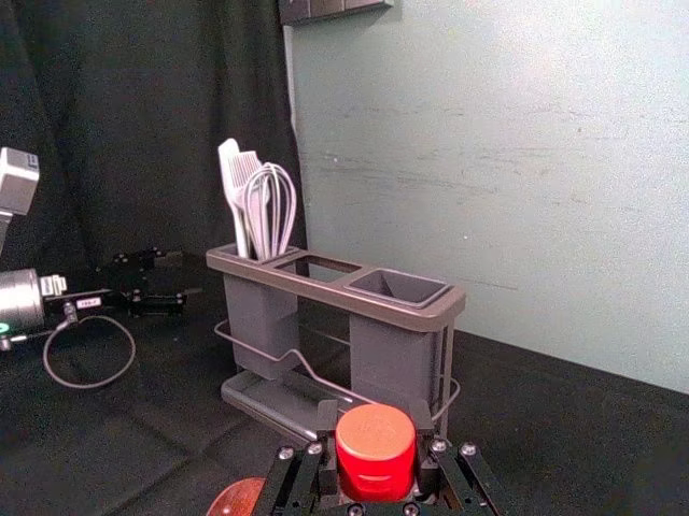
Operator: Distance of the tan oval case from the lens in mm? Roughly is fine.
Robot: tan oval case not found
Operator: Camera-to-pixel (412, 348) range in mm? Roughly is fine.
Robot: 288 mm
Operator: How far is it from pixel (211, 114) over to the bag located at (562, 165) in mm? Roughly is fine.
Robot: no bag in this image
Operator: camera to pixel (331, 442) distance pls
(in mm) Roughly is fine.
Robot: 141 mm
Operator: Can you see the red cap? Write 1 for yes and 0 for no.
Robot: 1
